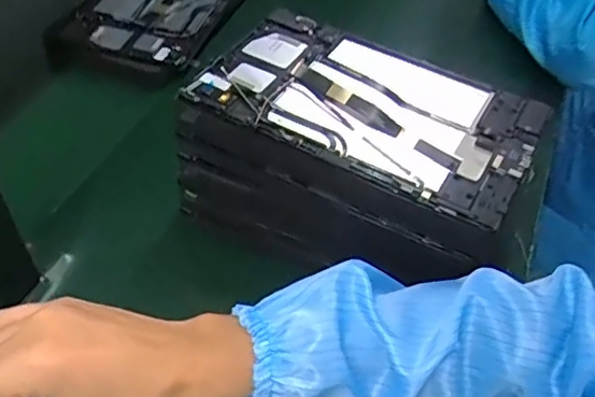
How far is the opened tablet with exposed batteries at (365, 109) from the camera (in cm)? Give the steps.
Edges: (200, 71), (519, 185)
Actual size ≈ 25.4 cm
Apparent size = sqrt((519 - 200)^2 + (185 - 71)^2) = 339 px
Focal length ≈ 600 px
Distance = focal length * actual size / apparent size = 600 * 25.4 / 339 = 45.0 cm
